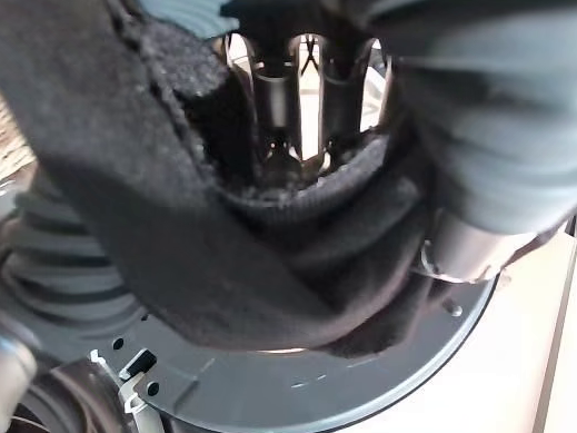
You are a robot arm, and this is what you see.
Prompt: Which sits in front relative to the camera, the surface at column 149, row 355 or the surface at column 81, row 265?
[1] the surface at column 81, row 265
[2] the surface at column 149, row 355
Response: 1

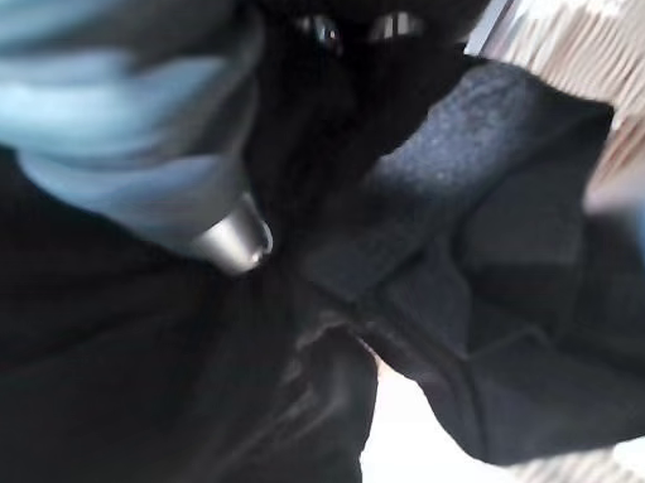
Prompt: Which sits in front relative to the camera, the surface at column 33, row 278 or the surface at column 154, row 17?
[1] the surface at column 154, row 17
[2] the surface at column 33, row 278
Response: 1

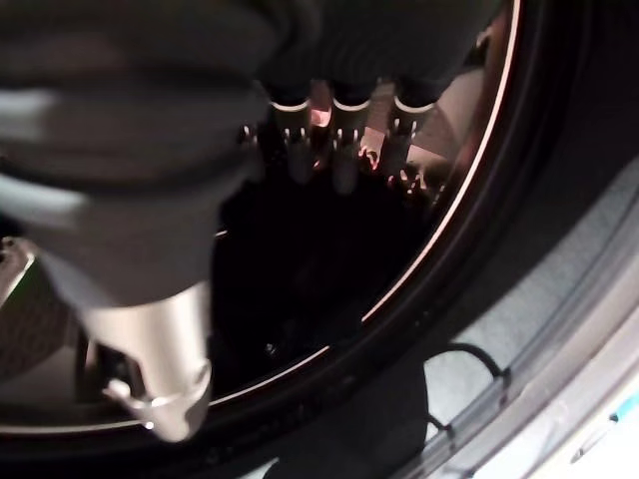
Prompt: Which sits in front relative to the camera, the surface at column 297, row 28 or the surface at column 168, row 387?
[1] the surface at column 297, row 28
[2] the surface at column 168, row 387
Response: 1

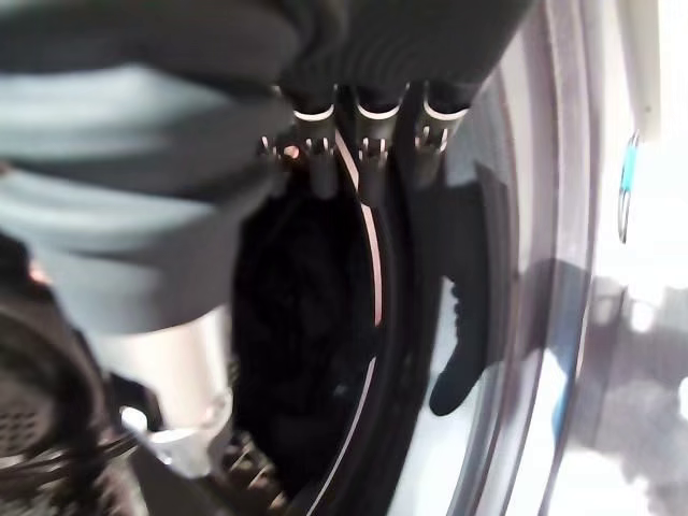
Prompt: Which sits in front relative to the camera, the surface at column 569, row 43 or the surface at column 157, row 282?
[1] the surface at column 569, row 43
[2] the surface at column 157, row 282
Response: 2

